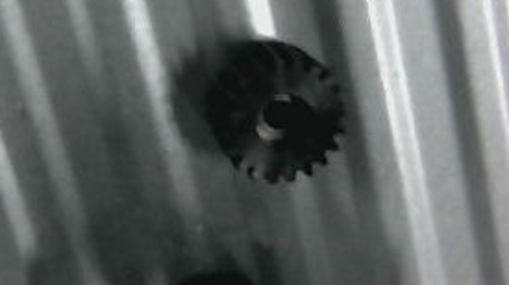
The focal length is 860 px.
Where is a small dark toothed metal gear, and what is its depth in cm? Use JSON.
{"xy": [274, 102], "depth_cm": 14.4}
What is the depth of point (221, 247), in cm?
15.9
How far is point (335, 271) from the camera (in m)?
0.162
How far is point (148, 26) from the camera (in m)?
0.147
